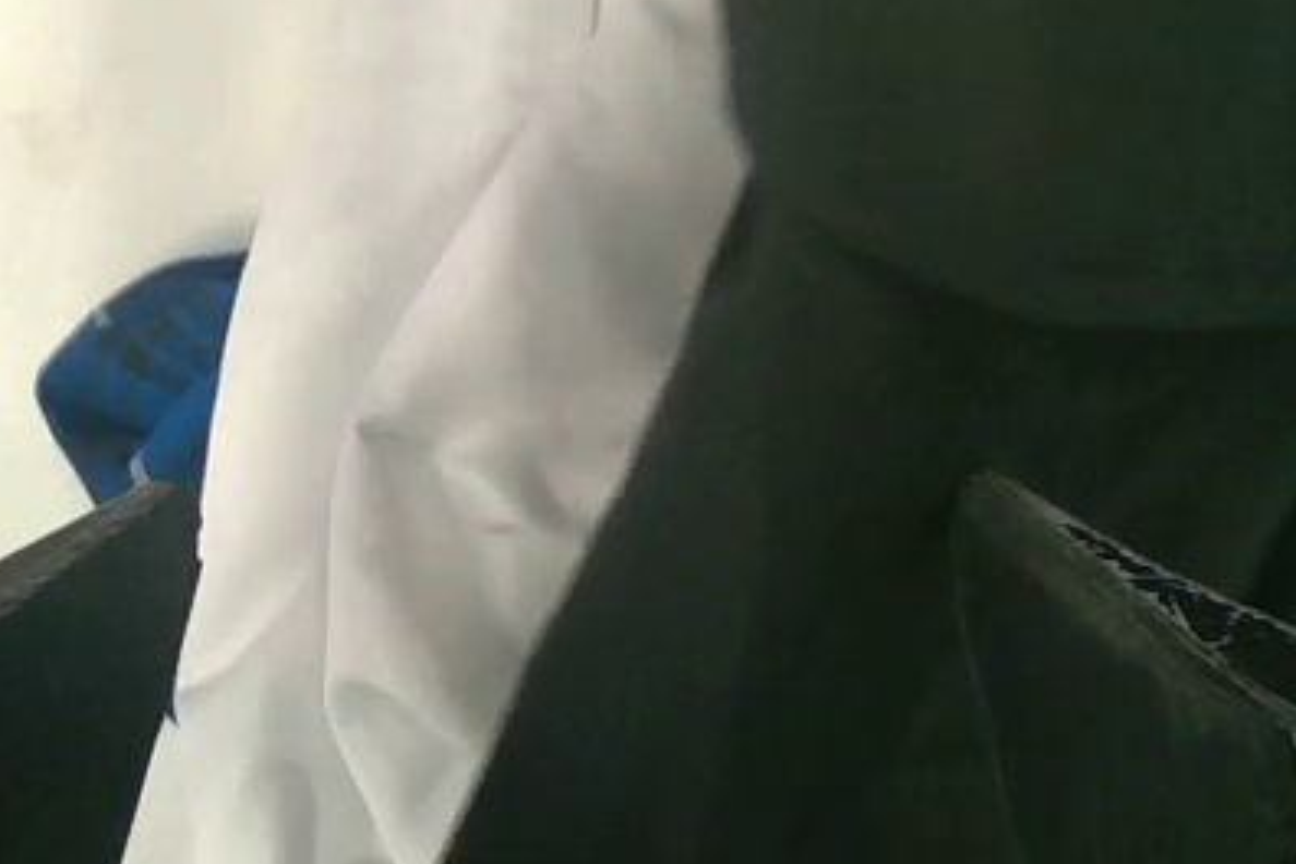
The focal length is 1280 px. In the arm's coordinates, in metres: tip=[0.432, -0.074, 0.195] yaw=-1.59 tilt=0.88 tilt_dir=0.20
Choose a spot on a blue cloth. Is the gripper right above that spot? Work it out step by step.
Blue cloth: pixel (126, 394)
Going straight down, the gripper lands at: (782, 416)
Error right in the image ≈ -0.150 m
Error up in the image ≈ 0.006 m
Image right, in the arm's axes = (cos(yaw), sin(yaw)) = (cos(-1.59), sin(-1.59)) = (-0.019, -1.000)
Image up, in the arm's axes = (-sin(yaw), cos(yaw)) = (1.000, -0.019)
Move = error right × image right + error up × image up = -0.150 × (-0.019, -1.000) + 0.006 × (1.000, -0.019) = (0.009, 0.150) m
New position = tip + move = (0.432, -0.074) + (0.009, 0.150) = (0.441, 0.076) m
Length of the move = √(0.009² + 0.150²) = 0.150 m
Lined up (within 0.02 m)? 0.150 ≥ 0.02, so no
